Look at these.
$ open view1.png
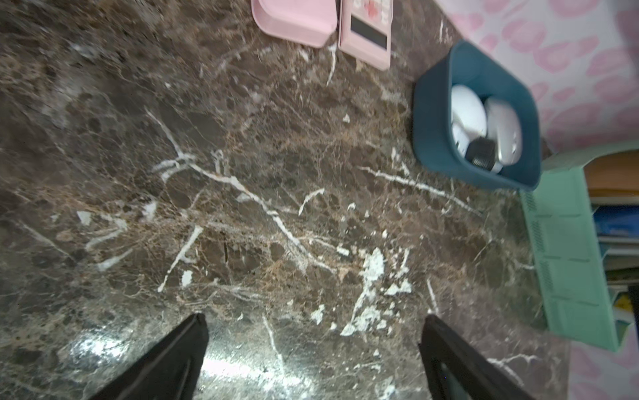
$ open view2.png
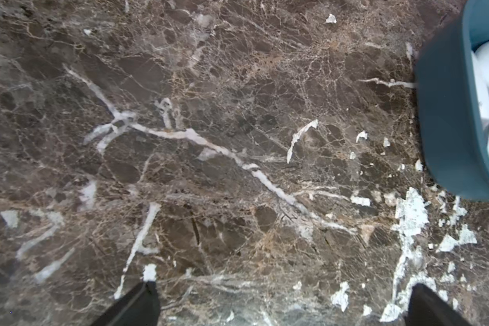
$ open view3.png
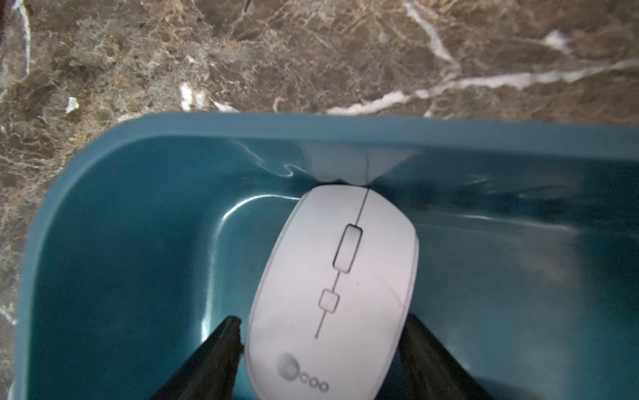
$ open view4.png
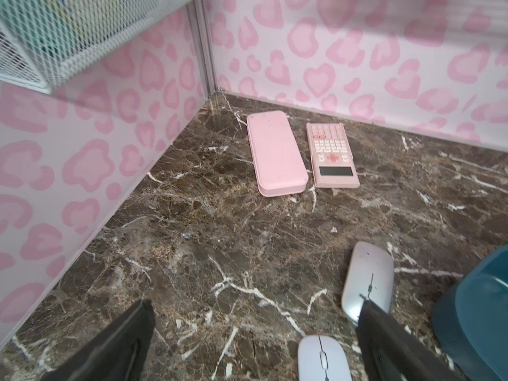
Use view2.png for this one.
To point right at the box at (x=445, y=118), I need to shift 130 mm to the right and 15 mm up.
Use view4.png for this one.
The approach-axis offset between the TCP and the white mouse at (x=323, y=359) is 71 mm.
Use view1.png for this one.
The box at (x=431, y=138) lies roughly 281 mm from the fingertips.
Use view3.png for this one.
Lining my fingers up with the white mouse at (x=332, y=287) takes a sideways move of 5 mm to the right.
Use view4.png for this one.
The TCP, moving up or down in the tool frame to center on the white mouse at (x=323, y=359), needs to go 181 mm down.
